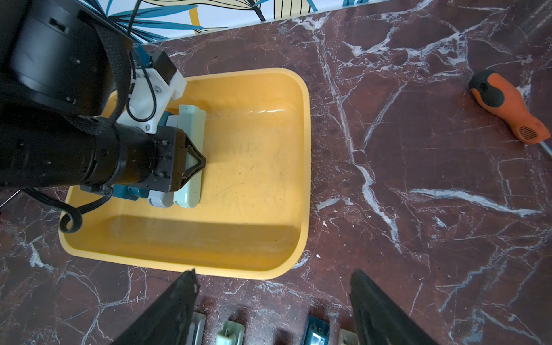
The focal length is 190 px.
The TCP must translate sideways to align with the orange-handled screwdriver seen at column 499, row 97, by 28.2 centimeters to the right.
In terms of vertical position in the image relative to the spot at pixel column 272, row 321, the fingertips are further up.
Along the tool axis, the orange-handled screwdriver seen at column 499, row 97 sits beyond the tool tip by 19.2 centimeters.
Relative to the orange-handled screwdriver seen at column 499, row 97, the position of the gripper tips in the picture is lower.
